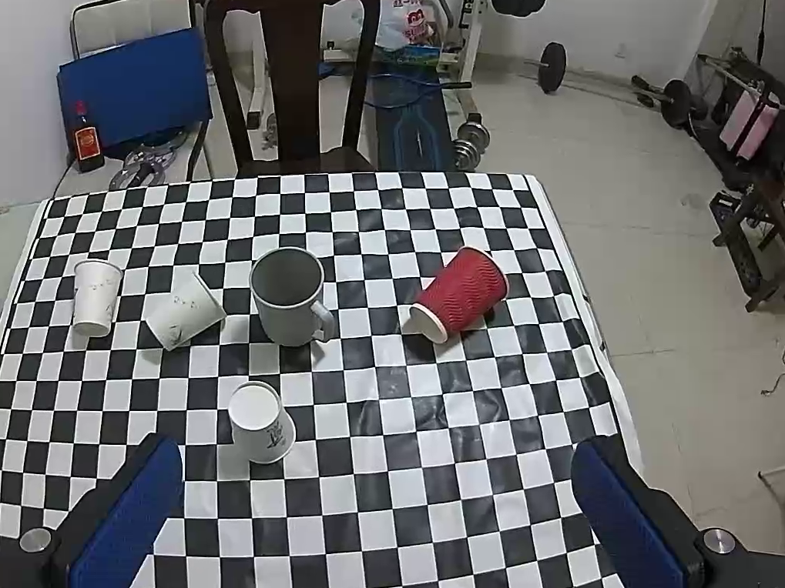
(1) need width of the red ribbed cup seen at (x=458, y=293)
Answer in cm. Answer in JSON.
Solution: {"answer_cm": 7.0}
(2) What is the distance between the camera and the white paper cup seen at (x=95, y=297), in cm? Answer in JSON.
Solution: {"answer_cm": 51.0}
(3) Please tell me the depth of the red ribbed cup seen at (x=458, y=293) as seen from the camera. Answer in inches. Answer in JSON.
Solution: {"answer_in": 21.0}
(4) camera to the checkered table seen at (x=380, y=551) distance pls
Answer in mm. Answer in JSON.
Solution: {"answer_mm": 432}
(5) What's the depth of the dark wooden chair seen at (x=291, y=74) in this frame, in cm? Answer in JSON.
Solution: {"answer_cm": 100.7}
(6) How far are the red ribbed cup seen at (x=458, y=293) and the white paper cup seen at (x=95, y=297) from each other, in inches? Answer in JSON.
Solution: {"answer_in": 17.2}
